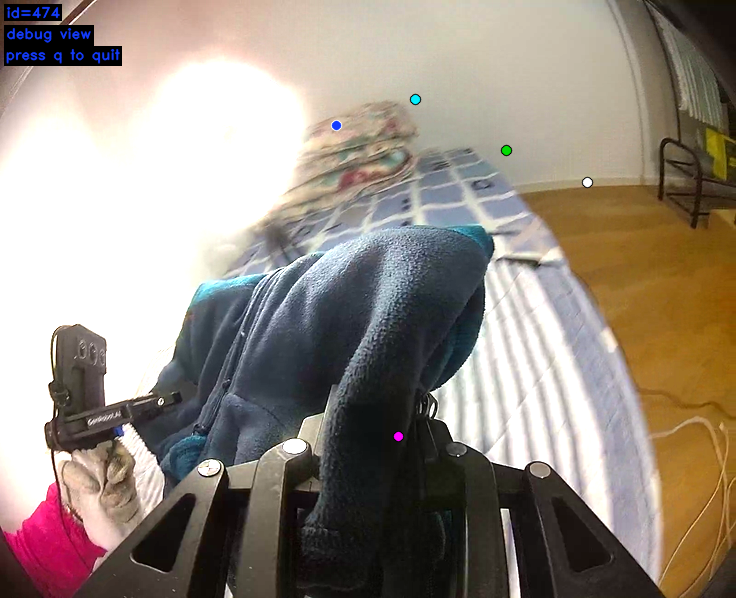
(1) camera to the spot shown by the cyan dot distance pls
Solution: ~107 cm
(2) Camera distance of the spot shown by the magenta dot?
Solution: ~7 cm
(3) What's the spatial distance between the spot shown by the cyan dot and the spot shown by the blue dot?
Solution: ~62 cm
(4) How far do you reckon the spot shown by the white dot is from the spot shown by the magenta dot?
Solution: ~187 cm
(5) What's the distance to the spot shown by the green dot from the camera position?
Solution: ~117 cm
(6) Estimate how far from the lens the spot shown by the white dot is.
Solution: ~114 cm
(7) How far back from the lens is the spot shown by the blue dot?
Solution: ~78 cm
